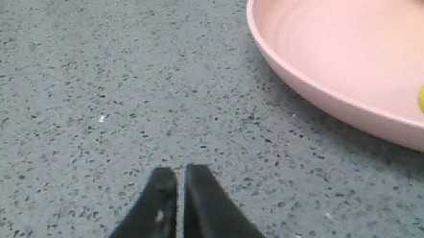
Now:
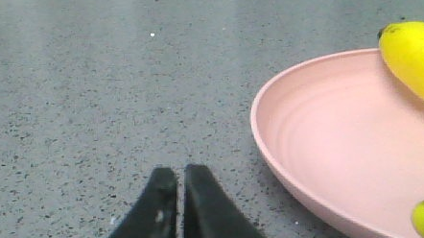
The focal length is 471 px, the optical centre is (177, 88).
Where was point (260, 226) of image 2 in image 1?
[255, 119]
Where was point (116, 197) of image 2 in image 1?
[106, 97]
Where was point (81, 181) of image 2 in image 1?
[68, 83]
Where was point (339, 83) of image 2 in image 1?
out of view
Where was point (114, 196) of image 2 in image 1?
[104, 96]
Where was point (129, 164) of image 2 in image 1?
[118, 66]
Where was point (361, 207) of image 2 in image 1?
[362, 98]
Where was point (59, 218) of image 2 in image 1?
[47, 118]
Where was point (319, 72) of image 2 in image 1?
out of view
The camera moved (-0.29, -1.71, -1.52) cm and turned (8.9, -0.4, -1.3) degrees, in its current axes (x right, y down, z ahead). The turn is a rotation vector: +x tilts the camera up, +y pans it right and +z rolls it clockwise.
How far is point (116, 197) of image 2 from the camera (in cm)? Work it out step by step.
In image 1: (106, 97)
Lens distortion: small
Without the rotation = (106, 97) rotated by (-8.9, 0.4, 1.3) degrees = (107, 169)
Parallax in y = 169 − 197 = -28 px
Pixels from centre = 169 − 88 = 81 px
Depth = (focal length × move down − pixels from centre × move ahead) ÷ parallax = (471 × (-1.71) − 81 × (-1.52)) ÷ (-28) = (-805.41 − (-123.12)) ÷ (-28) = -682.29 ÷ (-28) = 24.4 cm
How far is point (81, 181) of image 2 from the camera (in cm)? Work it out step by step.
In image 1: (68, 83)
Lens distortion: small
Without the rotation = (68, 83) rotated by (-8.9, 0.4, 1.3) degrees = (70, 154)
Parallax in y = 154 − 181 = -27 px
Pixels from centre = 154 − 88 = 66 px
Depth = (focal length × move down − pixels from centre × move ahead) ÷ parallax = (471 × (-1.71) − 66 × (-1.52)) ÷ (-27) = (-805.41 − (-100.32)) ÷ (-27) = -705.09 ÷ (-27) = 26.1 cm
